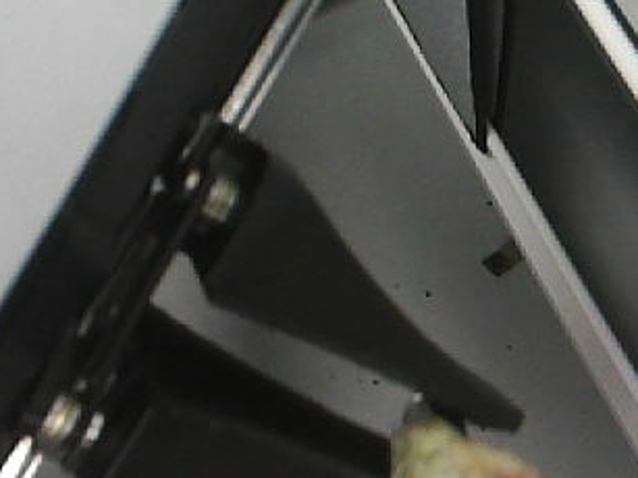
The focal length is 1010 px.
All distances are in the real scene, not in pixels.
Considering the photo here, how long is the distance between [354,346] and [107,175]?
47 mm

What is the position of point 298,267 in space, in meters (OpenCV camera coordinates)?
(-0.003, 0.004, 0.157)

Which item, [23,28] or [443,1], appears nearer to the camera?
[23,28]

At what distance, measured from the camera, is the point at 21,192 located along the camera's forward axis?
0.263ft

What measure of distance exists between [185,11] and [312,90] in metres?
1.097

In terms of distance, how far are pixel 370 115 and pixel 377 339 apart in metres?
1.059

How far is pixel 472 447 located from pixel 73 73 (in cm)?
8.9

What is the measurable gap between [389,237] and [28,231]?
42.26 inches

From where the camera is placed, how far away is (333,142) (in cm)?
120.8

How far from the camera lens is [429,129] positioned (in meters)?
1.191

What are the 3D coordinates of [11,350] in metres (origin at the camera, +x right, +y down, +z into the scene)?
(-0.044, 0.016, 0.154)

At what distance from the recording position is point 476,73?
0.616 m

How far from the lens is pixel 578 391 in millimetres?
1041

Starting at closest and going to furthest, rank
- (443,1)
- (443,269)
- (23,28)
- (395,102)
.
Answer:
(23,28) → (443,1) → (443,269) → (395,102)

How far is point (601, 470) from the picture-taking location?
3.306 feet

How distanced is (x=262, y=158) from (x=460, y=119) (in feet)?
1.909

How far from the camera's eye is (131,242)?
0.504ft

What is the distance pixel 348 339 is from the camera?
0.165m

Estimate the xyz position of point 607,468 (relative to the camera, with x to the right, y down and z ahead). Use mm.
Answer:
(295, 235, 1006)

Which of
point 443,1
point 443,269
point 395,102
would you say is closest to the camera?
point 443,1

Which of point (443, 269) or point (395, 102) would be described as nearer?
point (443, 269)

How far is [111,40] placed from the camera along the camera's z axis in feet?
0.267
